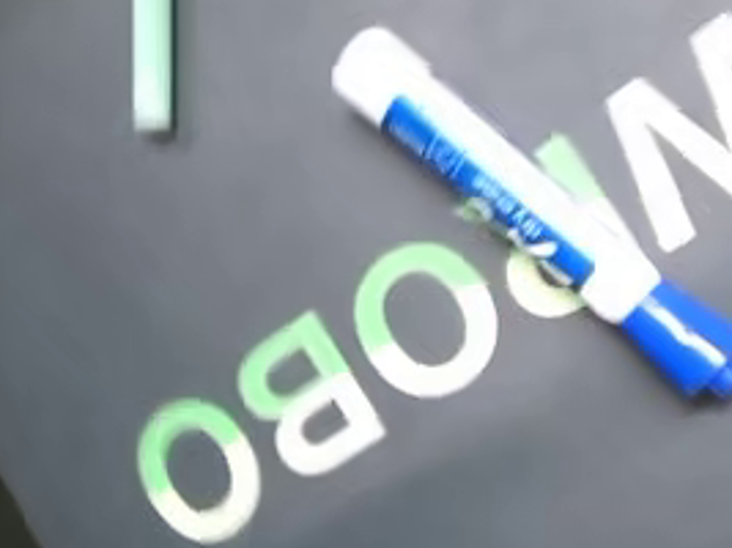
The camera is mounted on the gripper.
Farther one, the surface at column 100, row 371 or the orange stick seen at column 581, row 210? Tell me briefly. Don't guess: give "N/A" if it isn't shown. N/A
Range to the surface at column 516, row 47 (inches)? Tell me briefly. It's about 9.1 in away.
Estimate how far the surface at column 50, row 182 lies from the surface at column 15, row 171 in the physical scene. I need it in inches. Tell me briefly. ~0.5 in
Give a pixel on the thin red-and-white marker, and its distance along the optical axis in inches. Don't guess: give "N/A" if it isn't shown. N/A
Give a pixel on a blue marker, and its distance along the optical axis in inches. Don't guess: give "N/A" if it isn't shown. column 538, row 209, 8.5 in
